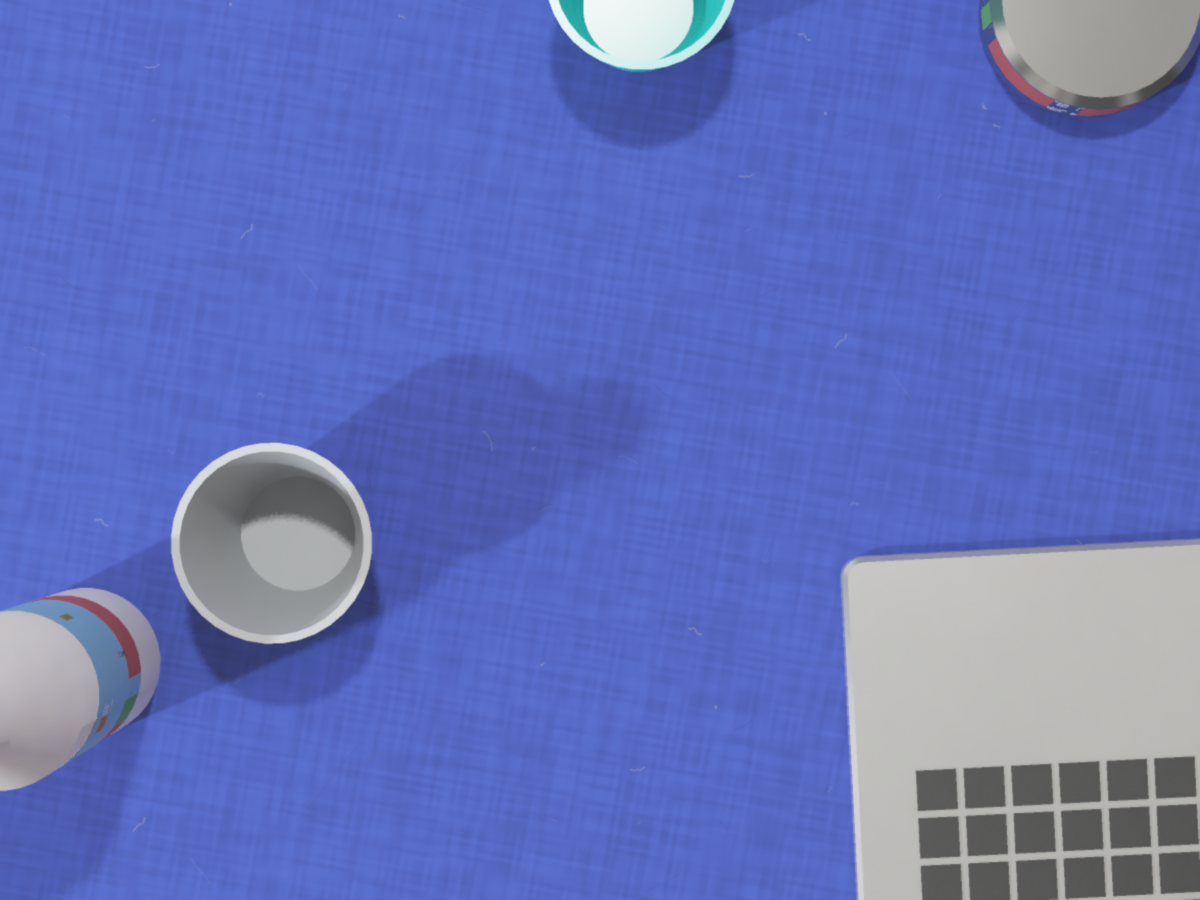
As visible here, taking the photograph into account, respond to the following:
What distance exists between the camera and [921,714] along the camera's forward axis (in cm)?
92.3

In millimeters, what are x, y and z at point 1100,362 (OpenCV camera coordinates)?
(201, -35, 934)

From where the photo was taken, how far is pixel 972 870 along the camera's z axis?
36.35 inches

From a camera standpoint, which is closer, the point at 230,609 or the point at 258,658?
the point at 230,609

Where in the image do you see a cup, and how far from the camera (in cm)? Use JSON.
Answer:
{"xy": [271, 543], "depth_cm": 93.1}

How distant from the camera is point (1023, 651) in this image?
0.923 m

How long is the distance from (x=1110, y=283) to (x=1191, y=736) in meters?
0.184

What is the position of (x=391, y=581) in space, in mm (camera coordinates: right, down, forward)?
(-84, 53, 935)

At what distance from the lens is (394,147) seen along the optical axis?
93.3cm

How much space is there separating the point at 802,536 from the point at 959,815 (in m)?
0.127

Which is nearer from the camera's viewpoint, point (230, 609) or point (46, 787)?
point (230, 609)

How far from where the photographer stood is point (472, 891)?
936 millimetres

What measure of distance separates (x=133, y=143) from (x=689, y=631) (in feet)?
0.976

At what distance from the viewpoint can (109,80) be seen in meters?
0.932

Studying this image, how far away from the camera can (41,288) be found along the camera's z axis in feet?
3.062

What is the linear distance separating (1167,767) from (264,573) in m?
0.368

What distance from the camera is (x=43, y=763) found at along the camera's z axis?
31.00 inches
